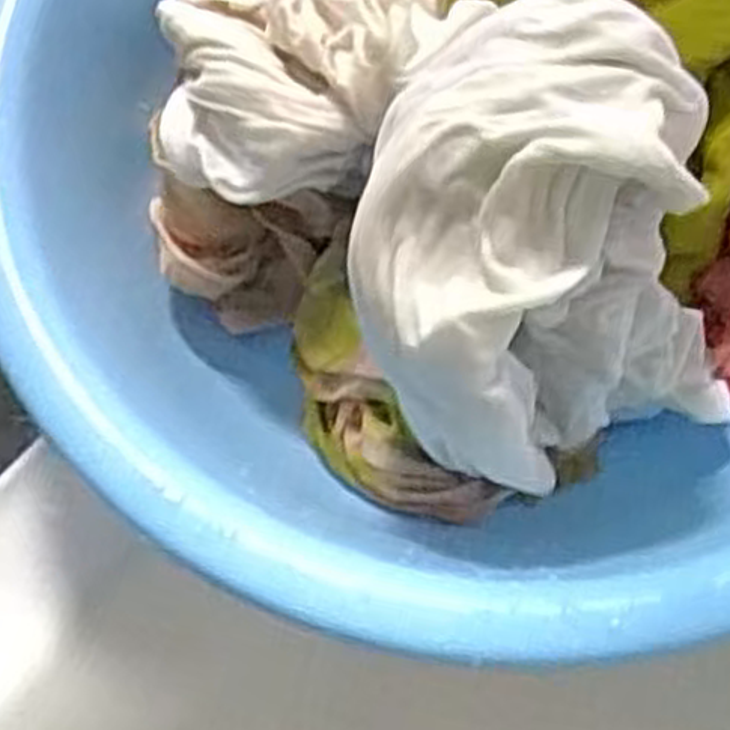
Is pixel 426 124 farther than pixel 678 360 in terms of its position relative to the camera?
No

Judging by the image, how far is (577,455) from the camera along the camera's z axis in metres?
0.392

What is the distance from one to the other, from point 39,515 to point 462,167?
8.32 inches

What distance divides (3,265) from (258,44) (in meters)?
0.102

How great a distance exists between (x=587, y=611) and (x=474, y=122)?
130 mm

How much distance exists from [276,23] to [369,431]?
0.443 feet

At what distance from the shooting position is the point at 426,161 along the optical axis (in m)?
0.296

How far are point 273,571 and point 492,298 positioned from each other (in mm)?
92

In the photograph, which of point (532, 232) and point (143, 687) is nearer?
point (532, 232)

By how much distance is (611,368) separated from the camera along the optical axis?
0.328 metres

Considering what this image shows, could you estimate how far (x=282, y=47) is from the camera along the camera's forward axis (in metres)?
0.357

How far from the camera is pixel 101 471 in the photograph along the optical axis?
1.033 feet

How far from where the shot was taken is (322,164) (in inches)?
14.03

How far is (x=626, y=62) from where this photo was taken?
0.923ft

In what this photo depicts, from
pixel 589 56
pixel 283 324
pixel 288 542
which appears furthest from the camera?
pixel 283 324

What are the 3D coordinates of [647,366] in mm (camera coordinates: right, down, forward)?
(90, 1, 352)

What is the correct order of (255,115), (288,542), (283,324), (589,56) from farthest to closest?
(283,324), (255,115), (288,542), (589,56)

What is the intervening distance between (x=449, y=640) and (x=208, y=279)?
15.8cm

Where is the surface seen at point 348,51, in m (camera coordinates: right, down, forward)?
(-0.005, -0.096, 0.344)

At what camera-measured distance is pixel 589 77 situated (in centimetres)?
28.3

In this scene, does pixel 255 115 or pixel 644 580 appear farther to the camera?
pixel 255 115

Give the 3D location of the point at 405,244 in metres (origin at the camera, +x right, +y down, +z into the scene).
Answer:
(0.011, -0.033, 0.307)

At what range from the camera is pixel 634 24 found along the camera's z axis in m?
0.282
